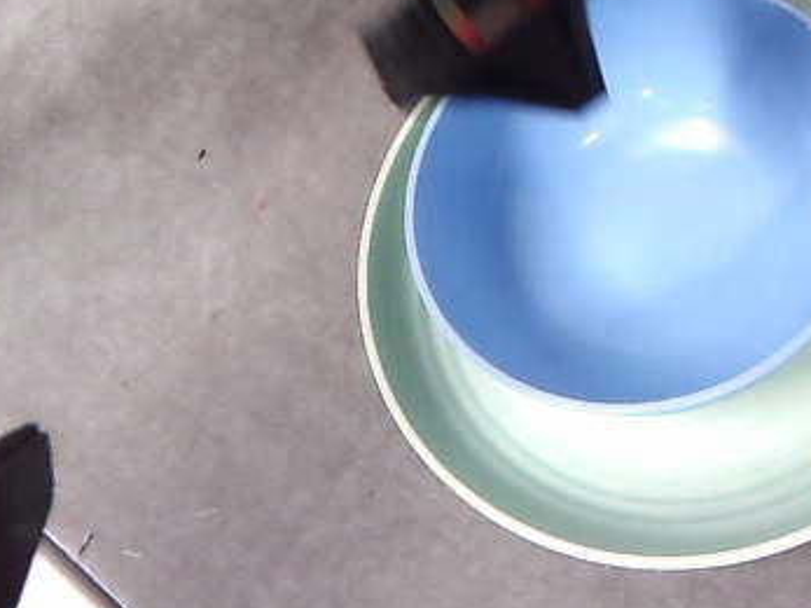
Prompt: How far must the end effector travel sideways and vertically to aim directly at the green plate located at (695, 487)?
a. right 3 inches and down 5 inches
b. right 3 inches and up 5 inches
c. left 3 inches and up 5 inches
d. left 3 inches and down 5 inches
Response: a

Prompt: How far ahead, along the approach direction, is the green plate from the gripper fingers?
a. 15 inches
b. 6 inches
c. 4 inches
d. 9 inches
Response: b

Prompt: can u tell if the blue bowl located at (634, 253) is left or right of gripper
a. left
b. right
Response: b

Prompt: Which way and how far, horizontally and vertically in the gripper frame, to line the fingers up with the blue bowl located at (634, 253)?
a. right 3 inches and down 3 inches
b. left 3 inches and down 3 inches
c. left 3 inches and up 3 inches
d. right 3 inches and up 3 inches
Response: a

